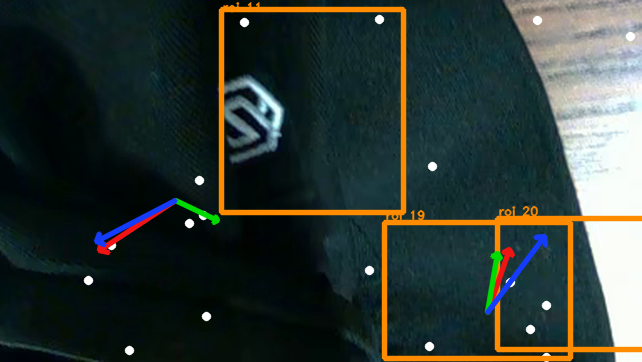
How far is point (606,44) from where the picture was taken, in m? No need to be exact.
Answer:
~0.13 meters
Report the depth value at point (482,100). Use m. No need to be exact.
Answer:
~0.13 meters
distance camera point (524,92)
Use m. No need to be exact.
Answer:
~0.13 meters
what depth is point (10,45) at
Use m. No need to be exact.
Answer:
~0.14 meters
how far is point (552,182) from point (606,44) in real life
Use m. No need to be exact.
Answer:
~0.03 meters
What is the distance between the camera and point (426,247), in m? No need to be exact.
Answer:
~0.15 meters
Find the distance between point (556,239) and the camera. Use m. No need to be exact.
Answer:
~0.14 meters
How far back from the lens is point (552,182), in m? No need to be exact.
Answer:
~0.14 meters
